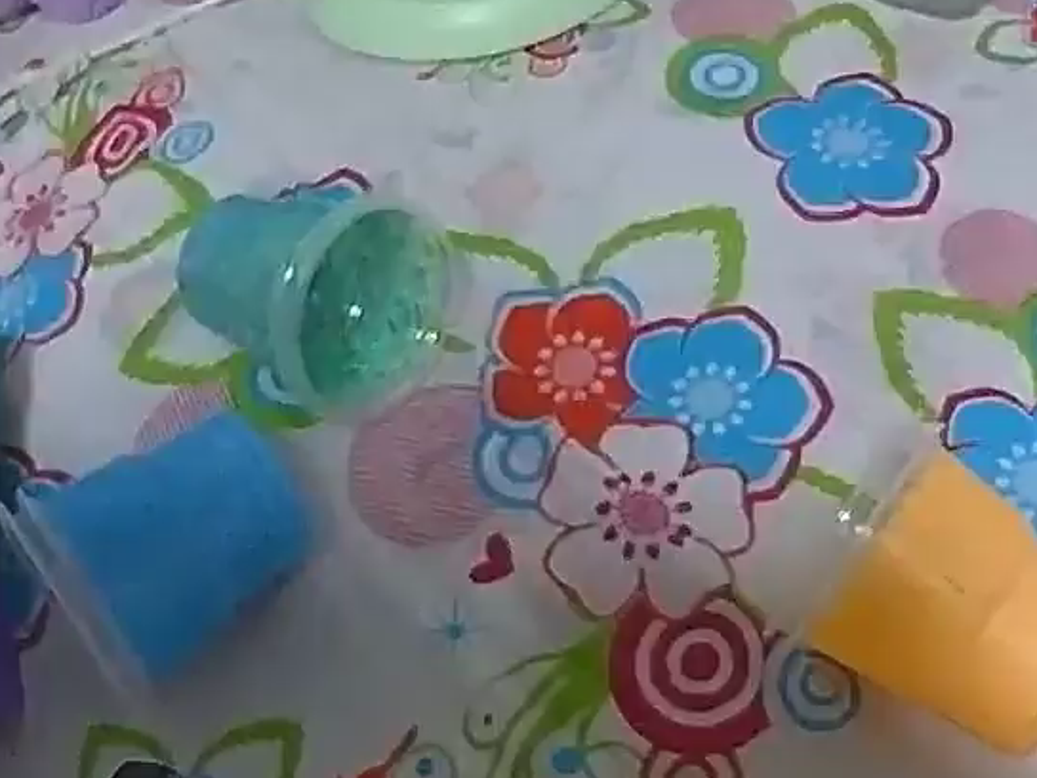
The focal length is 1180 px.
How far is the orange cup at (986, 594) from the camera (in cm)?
31.5
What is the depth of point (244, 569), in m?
0.334
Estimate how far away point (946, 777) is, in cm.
32.4
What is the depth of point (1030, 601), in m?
0.293
